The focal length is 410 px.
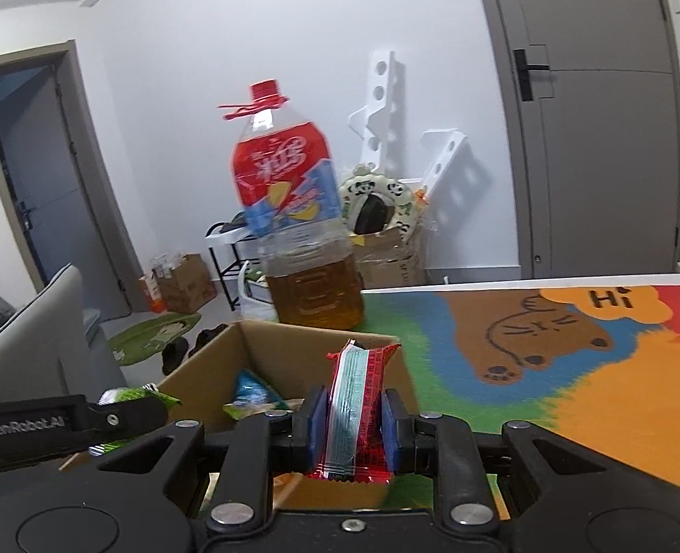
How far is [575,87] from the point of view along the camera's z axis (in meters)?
1.408

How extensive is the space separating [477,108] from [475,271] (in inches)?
31.38

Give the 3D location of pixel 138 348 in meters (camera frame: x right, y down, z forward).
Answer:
(-1.204, 0.411, 2.197)

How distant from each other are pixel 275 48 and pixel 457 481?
2.121 metres

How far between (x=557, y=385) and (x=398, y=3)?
5.844 feet

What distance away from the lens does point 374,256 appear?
1744 millimetres

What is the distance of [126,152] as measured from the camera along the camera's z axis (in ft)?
7.952

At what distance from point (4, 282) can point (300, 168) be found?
2.216 meters

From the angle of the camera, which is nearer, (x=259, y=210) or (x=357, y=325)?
(x=259, y=210)

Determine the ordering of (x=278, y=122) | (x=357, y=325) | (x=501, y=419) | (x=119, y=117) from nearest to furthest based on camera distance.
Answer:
(x=501, y=419)
(x=278, y=122)
(x=357, y=325)
(x=119, y=117)

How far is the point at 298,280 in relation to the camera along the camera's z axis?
0.452 meters

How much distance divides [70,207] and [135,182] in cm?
53.8

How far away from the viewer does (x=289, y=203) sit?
420 mm

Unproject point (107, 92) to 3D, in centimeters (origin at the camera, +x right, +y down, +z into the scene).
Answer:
(-157.8, -127.0, 225.3)

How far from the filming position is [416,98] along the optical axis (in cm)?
169.5

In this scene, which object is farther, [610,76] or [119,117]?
[119,117]

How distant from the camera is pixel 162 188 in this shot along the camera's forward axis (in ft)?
8.046

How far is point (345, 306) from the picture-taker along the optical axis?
472mm

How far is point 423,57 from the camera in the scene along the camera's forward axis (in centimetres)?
160.0

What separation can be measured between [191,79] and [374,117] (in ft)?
3.746

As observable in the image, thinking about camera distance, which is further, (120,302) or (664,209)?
(120,302)

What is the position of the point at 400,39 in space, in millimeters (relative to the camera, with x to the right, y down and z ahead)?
(261, -1059, 1592)

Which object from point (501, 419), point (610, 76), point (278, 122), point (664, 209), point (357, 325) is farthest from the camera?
point (664, 209)
